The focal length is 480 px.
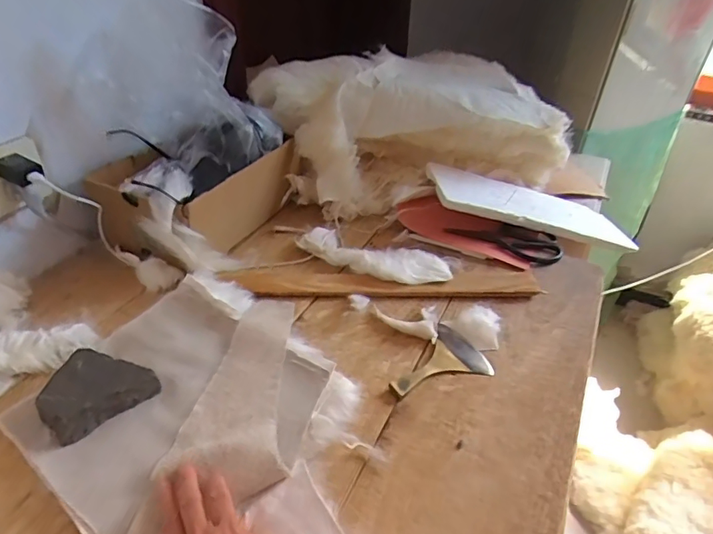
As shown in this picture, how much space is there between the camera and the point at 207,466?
1.525ft

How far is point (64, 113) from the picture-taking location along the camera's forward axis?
0.69 m

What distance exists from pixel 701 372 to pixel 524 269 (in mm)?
1259

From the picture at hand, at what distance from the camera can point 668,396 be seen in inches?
66.31

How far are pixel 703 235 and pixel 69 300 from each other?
224.2 cm

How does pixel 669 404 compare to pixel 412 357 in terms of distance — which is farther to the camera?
pixel 669 404

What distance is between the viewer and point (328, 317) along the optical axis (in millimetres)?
671

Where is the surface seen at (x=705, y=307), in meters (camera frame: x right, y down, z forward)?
(1.181, 0.137, 1.629)

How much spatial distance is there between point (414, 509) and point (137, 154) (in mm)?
675

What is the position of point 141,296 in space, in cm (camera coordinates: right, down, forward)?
(-31.4, 4.3, 70.2)

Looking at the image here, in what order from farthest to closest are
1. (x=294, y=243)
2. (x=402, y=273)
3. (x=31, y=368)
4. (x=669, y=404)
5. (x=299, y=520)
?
1. (x=669, y=404)
2. (x=294, y=243)
3. (x=402, y=273)
4. (x=31, y=368)
5. (x=299, y=520)

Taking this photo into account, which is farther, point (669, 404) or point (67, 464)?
point (669, 404)

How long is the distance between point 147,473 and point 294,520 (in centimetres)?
15.5

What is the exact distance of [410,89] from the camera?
928 mm

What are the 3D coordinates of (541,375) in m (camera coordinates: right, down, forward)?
(0.233, 0.137, 0.608)

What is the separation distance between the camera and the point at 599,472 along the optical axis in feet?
4.87

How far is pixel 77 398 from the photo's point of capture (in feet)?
1.63

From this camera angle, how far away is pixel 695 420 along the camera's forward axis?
59.07 inches

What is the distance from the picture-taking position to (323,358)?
1.918 ft

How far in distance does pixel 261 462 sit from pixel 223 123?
519 millimetres

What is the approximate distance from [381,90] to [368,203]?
0.21 m

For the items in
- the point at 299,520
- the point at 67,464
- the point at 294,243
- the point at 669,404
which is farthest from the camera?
the point at 669,404

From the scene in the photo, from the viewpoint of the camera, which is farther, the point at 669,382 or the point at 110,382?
the point at 669,382
